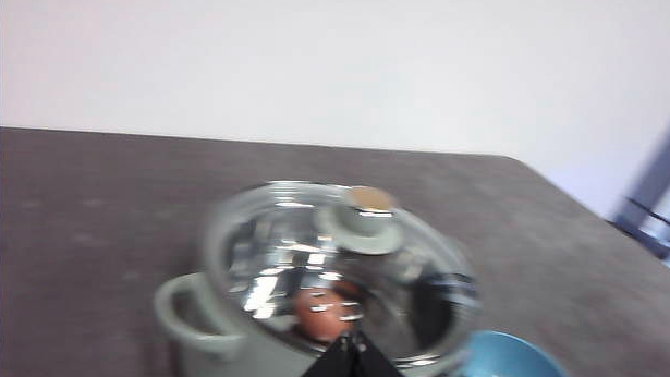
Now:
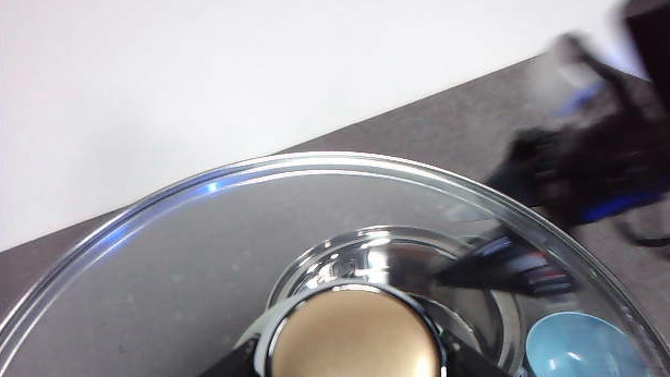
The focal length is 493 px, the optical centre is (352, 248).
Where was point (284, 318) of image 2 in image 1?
moved
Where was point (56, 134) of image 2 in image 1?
[17, 14]
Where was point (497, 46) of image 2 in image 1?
[463, 131]
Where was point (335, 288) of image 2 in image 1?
moved
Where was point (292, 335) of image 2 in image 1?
moved
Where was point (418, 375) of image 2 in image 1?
moved
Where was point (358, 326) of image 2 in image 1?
moved
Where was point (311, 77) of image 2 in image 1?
[296, 81]
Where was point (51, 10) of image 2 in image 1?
out of view
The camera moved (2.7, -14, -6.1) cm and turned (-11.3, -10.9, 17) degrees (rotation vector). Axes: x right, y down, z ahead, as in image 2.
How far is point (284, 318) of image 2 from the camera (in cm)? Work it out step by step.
Match in image 1: it moved, so can't triangulate
Depth by eye ≈ 11.0 cm
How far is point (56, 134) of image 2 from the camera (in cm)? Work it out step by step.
Match in image 1: (17, 14)
Lens distortion: small
Corrected for the turn = (17, 14) rotated by (11.3, 10.9, -17) degrees = (52, 18)
Shift in y = 18 − 134 = -116 px
Pixels from centre = 18 − 248 = -230 px
Depth = (focal length × move down − pixels from centre × move ahead) / shift = (493 × (-14) − (-230) × (-6.1)) / (-116) = (-6902 − 1403) / (-116) = -8305 / (-116) = 71.6 cm
